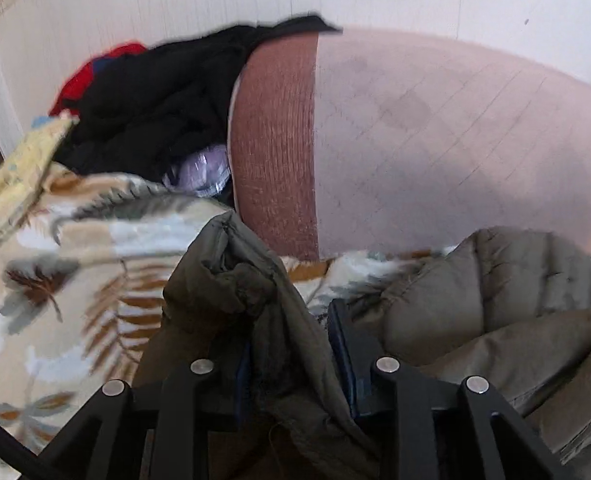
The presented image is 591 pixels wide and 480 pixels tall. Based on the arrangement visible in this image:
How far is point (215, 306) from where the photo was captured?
3.75 inches

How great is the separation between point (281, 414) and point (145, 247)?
26.2cm

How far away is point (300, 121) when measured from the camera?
27.5 centimetres

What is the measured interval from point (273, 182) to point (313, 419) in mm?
255

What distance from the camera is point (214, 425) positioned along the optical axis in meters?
0.066

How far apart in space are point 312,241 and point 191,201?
0.496 ft

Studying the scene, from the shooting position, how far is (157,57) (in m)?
0.373

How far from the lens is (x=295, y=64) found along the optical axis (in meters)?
0.286

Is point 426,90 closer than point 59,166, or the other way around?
point 426,90

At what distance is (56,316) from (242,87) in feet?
1.120

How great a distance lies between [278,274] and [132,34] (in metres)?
0.608

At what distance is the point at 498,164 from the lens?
9.71 inches

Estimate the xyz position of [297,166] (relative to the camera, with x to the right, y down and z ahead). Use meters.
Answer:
(0.002, -0.072, 0.287)

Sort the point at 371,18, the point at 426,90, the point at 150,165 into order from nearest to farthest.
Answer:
the point at 426,90 < the point at 150,165 < the point at 371,18

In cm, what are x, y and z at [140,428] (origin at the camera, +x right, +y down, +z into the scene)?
(-4.2, 5.2, 6.2)

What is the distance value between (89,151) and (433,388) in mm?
495

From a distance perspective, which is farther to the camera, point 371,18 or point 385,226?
point 371,18

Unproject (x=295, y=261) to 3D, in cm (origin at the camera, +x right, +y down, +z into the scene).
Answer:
(0.0, 2.4, 33.4)

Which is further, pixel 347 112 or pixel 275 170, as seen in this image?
pixel 275 170

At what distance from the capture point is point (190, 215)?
1.066 ft

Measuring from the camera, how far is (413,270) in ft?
0.988

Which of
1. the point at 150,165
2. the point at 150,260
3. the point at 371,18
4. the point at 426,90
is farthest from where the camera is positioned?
the point at 371,18

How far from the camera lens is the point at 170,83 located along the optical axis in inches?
14.00
